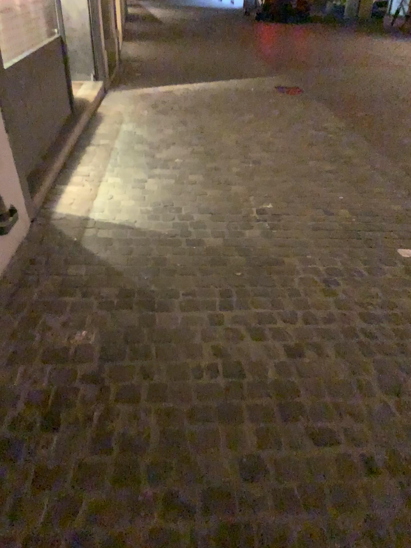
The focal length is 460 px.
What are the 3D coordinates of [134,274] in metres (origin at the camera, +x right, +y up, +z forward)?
(-0.35, -0.03, 2.31)

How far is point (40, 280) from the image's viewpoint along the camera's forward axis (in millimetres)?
2221

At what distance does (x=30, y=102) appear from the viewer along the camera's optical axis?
10.5 feet

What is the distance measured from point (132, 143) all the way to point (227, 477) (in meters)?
3.36

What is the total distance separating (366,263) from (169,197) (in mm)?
1381

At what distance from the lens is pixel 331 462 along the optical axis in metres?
1.44

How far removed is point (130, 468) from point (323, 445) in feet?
2.05

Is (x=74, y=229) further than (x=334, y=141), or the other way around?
(x=334, y=141)

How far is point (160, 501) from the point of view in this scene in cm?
130

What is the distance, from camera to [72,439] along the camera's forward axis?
1.46 metres

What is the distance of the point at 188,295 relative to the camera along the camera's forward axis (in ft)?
7.14

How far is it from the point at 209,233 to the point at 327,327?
0.99 m

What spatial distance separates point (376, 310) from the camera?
7.09 ft

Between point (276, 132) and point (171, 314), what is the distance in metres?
3.20

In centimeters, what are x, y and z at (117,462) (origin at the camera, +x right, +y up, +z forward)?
(-27, -60, 140)

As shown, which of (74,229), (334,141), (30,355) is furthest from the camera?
(334,141)

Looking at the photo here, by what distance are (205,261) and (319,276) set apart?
60 centimetres

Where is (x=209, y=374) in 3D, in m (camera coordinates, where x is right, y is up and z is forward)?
(0.02, -0.41, 1.74)

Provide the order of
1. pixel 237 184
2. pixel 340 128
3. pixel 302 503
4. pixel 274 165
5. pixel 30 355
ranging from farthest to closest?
1. pixel 340 128
2. pixel 274 165
3. pixel 237 184
4. pixel 30 355
5. pixel 302 503

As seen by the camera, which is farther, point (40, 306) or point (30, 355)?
point (40, 306)

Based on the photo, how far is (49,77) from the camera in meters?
3.75

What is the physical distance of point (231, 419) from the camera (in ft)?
5.12

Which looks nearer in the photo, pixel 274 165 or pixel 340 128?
pixel 274 165
